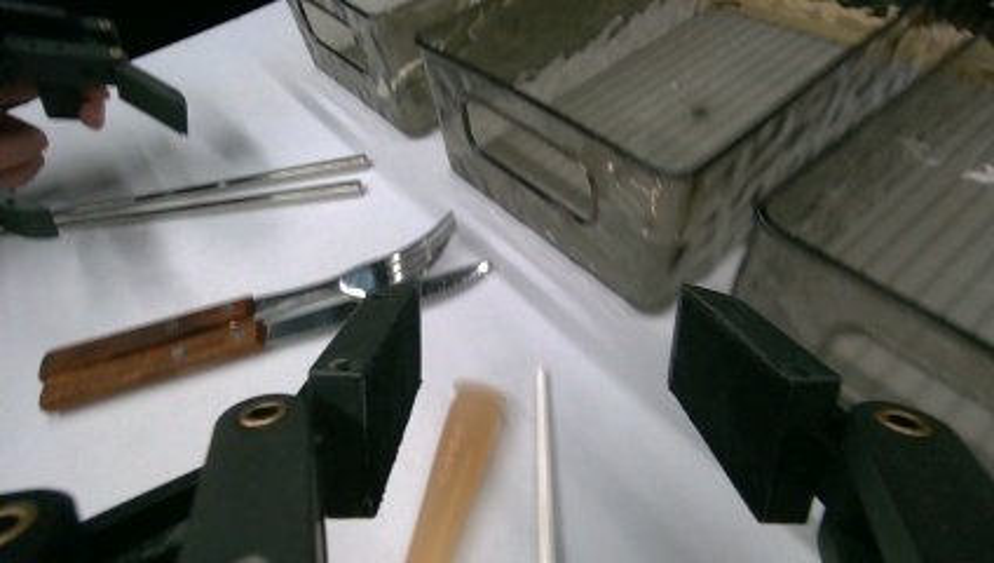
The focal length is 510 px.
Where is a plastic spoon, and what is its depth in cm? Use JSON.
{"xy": [455, 467], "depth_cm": 17.4}
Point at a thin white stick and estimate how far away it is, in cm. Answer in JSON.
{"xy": [542, 467], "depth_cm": 18.1}
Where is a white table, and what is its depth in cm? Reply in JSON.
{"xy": [151, 292], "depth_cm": 26.6}
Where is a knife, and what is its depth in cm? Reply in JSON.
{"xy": [205, 346], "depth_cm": 22.5}
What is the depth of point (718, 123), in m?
0.28
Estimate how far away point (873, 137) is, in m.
0.17
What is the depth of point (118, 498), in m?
0.20
